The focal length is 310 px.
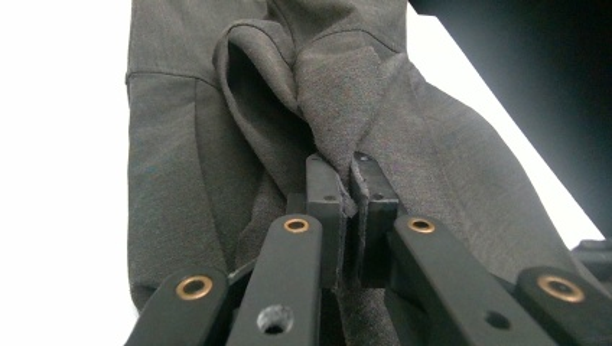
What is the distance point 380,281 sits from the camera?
84 millimetres

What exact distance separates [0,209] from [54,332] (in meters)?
0.060

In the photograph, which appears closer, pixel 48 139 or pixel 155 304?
pixel 155 304

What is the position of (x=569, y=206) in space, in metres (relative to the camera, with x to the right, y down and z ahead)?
(0.362, 0.046, 0.428)

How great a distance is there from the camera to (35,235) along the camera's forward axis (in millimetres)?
142

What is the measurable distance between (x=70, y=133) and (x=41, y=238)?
0.058 meters

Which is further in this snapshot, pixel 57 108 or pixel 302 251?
pixel 57 108

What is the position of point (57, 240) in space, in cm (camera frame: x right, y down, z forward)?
(-11.7, 3.1, 14.5)

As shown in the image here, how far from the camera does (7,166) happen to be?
14.9cm

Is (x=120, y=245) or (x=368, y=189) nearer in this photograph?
(x=368, y=189)

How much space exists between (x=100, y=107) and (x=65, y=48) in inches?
1.80

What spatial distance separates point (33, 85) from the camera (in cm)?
17.1

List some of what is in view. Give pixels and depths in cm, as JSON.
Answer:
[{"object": "cloth", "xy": [328, 108], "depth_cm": 11.0}]

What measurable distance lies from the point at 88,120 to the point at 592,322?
0.218 meters

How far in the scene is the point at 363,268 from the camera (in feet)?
0.276

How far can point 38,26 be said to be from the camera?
18.7 centimetres

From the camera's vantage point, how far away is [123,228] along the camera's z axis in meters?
0.161

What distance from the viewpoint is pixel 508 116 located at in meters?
0.473
